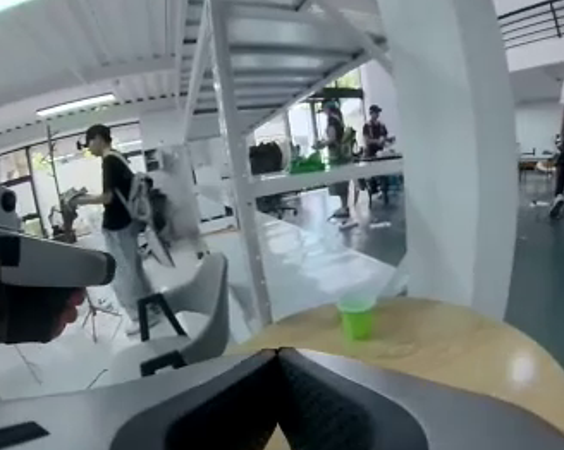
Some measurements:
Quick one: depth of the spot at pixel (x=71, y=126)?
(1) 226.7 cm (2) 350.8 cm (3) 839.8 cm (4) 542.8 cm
2
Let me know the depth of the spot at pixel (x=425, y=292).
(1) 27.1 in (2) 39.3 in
1
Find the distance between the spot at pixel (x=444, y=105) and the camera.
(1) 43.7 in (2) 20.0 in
2
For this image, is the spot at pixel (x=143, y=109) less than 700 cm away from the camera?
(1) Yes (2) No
1
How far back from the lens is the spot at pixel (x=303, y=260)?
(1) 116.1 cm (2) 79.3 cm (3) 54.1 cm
1
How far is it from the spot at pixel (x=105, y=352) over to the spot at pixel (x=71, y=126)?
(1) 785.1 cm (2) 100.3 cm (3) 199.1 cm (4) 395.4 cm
4
